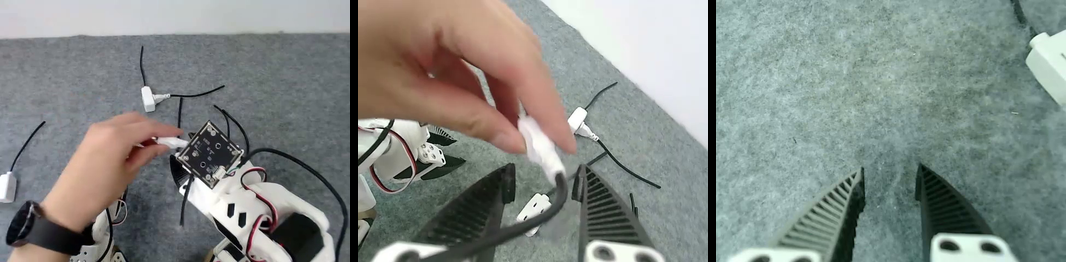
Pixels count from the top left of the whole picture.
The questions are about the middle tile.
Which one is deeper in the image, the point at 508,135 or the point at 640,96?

The point at 640,96

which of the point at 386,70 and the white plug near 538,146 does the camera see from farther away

The white plug near 538,146

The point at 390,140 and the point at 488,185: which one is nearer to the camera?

The point at 488,185

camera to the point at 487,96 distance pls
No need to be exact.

0.42 m

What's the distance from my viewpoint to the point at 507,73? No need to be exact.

0.10 m

